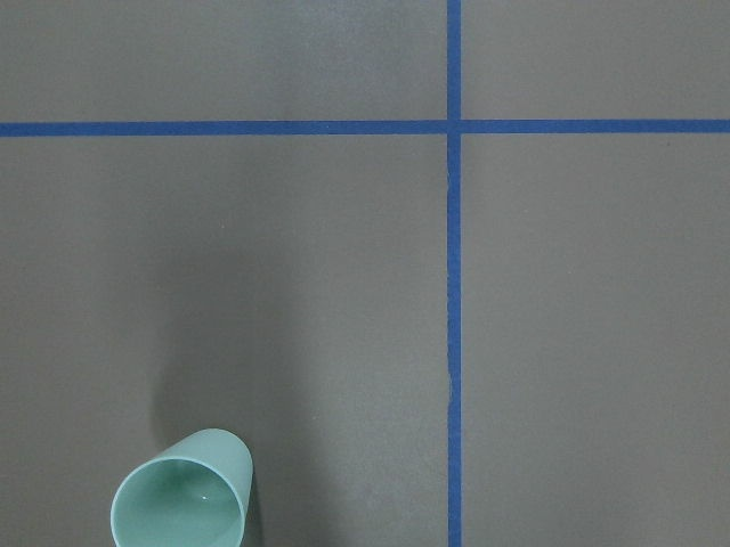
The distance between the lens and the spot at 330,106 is 38.3 cm.
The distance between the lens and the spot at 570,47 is 38.5 cm.
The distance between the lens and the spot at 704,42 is 38.6 cm.
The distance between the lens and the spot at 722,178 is 39.0 cm.
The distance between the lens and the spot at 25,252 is 38.2 cm.
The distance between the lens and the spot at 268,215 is 38.5 cm.
